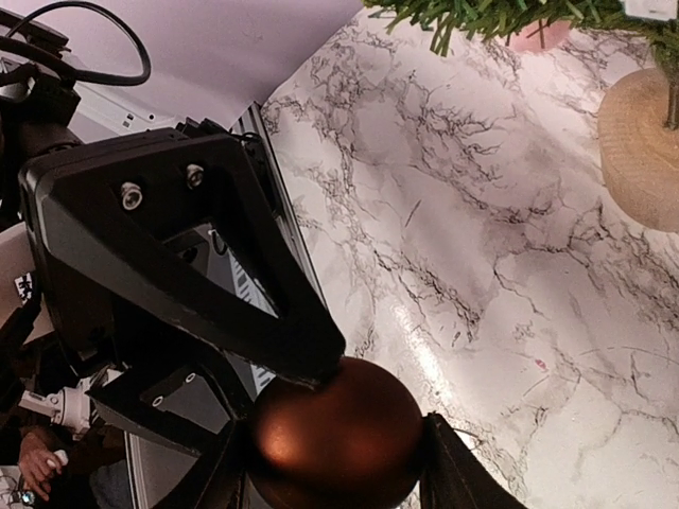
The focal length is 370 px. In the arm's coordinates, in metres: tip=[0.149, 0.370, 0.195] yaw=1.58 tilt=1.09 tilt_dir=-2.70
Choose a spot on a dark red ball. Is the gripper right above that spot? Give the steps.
Dark red ball: pixel (337, 445)
Where the gripper would land: (334, 437)
Error right in the picture ~ 0.016 m
Error up in the picture ~ -0.001 m
Picture right, in the arm's axes = (cos(yaw), sin(yaw)) = (cos(1.58), sin(1.58)) = (-0.009, 1.000)
Picture up, in the arm's axes = (-sin(yaw), cos(yaw)) = (-1.000, -0.009)
Move = error right * picture right + error up * picture up = 0.016 * (-0.009, 1.000) + (-0.001) * (-1.000, -0.009) = (0.001, 0.016) m
Goal = tip + move = (0.149, 0.370) + (0.001, 0.016) = (0.150, 0.386) m
Length of the move = sqrt(0.001**2 + 0.016**2) = 0.016 m
Lined up (within 0.02 m)? 0.016 < 0.02, so yes
